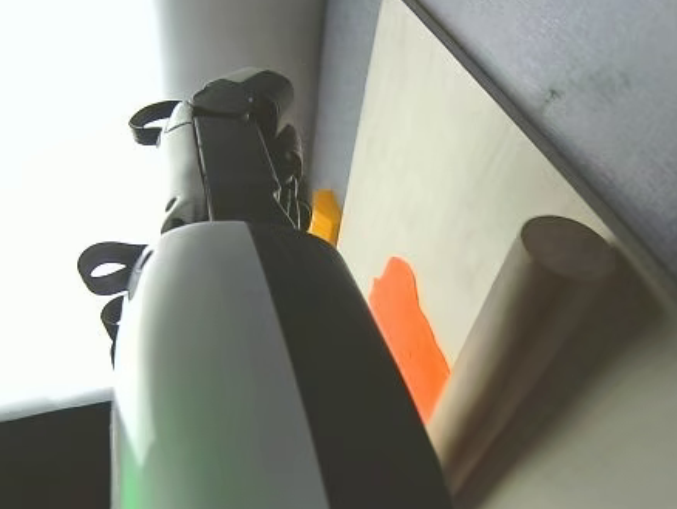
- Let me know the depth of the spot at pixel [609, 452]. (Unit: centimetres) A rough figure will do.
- roughly 15 cm
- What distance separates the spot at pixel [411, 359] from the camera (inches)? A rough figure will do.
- roughly 10 in
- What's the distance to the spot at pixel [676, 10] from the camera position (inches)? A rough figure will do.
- roughly 5 in
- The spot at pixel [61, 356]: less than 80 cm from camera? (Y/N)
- Y
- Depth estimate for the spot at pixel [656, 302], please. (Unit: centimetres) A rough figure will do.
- roughly 13 cm
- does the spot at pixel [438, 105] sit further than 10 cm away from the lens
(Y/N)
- Y
